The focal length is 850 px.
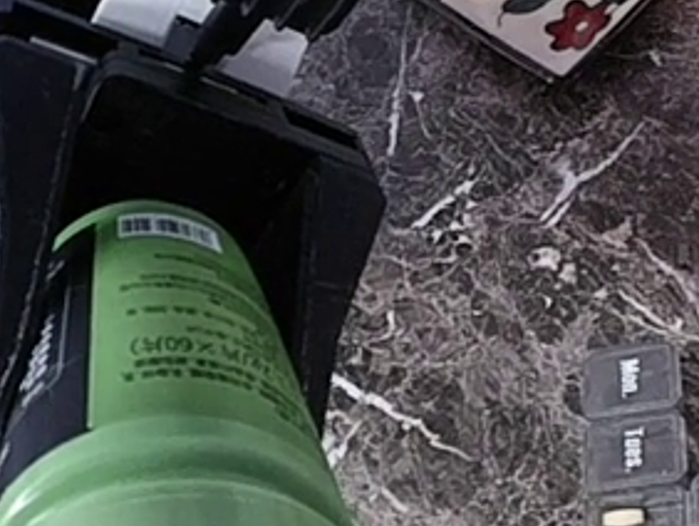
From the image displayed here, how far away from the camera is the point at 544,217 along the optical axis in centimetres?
40.3

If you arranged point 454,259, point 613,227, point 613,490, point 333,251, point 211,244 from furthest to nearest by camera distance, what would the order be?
point 454,259, point 613,227, point 613,490, point 333,251, point 211,244

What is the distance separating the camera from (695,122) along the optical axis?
1.254 feet

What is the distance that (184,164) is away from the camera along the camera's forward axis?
18.3cm

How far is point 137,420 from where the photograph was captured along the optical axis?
0.09 metres

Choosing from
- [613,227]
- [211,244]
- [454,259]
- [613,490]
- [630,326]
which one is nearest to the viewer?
[211,244]

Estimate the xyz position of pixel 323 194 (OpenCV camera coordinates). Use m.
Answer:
(-0.006, -0.015, 0.183)

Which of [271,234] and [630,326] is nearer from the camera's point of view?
[271,234]

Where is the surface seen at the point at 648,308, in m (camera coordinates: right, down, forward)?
(0.129, 0.020, 0.353)

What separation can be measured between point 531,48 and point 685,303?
16.5 cm

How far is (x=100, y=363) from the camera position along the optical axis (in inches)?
4.14

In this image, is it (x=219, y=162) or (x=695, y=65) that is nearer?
(x=219, y=162)

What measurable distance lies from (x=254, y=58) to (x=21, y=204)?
0.255 feet

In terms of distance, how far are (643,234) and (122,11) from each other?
0.26 m

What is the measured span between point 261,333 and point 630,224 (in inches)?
11.48

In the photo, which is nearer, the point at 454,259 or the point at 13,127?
the point at 13,127

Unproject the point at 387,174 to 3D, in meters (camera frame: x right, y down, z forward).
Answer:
(0.022, -0.048, 0.471)

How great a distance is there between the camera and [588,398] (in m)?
0.32

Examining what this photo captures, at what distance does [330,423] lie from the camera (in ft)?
1.34

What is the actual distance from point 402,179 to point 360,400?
0.13 meters

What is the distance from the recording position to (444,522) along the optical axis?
0.35m

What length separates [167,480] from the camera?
0.09 m

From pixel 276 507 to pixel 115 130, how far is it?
0.11 metres
